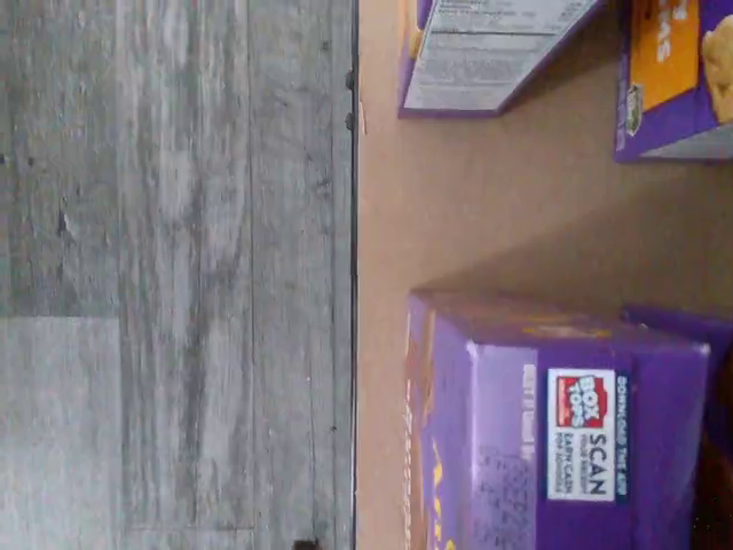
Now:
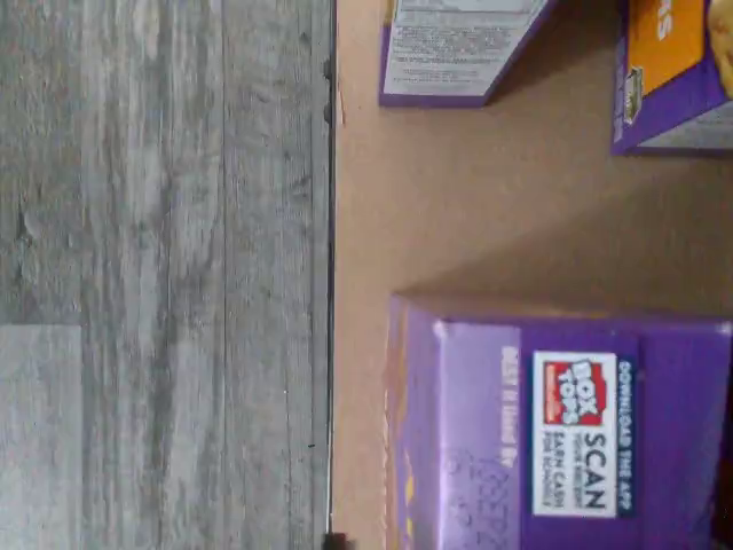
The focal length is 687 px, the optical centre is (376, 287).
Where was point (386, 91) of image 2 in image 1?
[407, 105]
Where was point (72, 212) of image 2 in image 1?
[109, 212]
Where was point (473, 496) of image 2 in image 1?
[499, 484]
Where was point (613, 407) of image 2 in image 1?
[612, 413]
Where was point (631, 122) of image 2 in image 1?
[633, 134]
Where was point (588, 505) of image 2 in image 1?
[591, 492]
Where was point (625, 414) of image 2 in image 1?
[622, 418]
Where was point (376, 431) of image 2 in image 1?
[396, 417]
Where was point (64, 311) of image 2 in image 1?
[103, 304]
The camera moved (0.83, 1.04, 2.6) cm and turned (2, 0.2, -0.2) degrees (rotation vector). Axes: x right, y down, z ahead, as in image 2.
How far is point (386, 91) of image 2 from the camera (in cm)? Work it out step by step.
In image 1: (407, 105)
Lens distortion: small
Corrected for the turn = (407, 105) rotated by (-2, -0.2, 0.2) degrees = (405, 131)
Disparity in y = 131 - 91 = 40 px
Pixels from centre = 131 - 287 = -156 px
Depth = (focal length × move down - pixels from centre × move ahead) / disparity = (687 × 1.04 - (-156) × 2.6) / 40 = (714.48 - (-405.6)) / 40 = 1120.08 / 40 = 28.0 cm
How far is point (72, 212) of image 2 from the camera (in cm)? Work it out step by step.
In image 1: (109, 212)
Lens distortion: small
Corrected for the turn = (109, 212) rotated by (-2, -0.2, 0.2) degrees = (107, 235)
Disparity in x = 107 - 72 = 35 px
Pixels from centre = 107 - 376 = -269 px
Depth = (focal length × move right - pixels from centre × move ahead) / disparity = (687 × 0.83 - (-269) × 2.6) / 35 = (570.21 - (-699.4)) / 35 = 1269.61 / 35 = 36.3 cm
